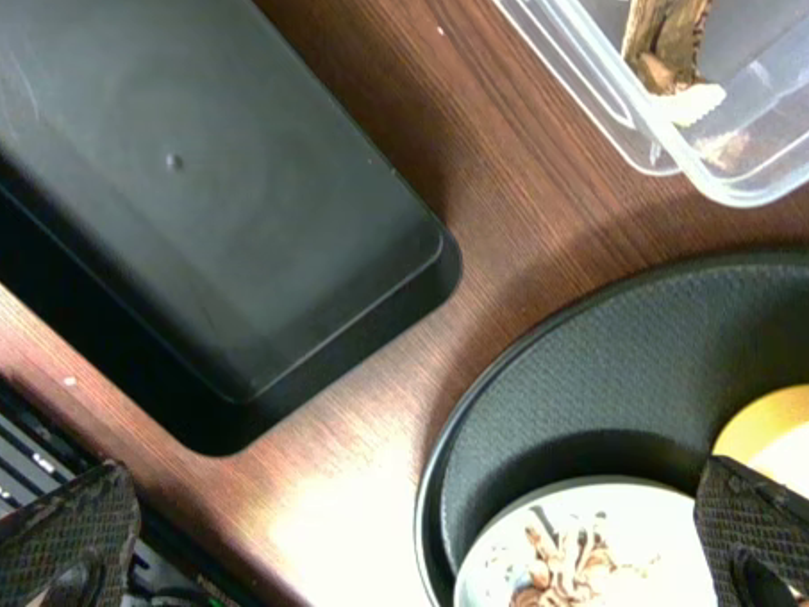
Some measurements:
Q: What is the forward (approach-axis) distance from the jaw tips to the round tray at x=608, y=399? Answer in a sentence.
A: In the pointing direction, the distance still to close between the jaws and the round tray is 20.1 centimetres.
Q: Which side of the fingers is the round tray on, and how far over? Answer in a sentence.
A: The sideways correction needed to align the end effector with the round tray is 10.7 centimetres to the right.
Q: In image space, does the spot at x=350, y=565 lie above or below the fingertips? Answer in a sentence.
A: The spot at x=350, y=565 appears below the fingertips in the shot.
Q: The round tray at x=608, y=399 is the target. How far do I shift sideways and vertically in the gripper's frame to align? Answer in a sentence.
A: The alignment correction needed for the round tray at x=608, y=399 in the gripper frame is 10.7 centimetres to the right and 13.3 centimetres down.
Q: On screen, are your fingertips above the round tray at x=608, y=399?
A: No.
